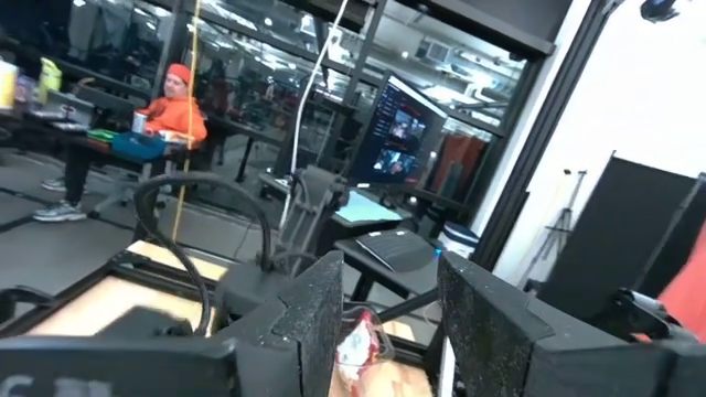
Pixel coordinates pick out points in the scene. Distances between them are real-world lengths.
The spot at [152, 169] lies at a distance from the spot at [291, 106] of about 1.78 m.
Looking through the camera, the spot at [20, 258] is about 1.90 m away.
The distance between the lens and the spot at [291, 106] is 3.51 m.
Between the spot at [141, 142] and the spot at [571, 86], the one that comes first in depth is the spot at [571, 86].
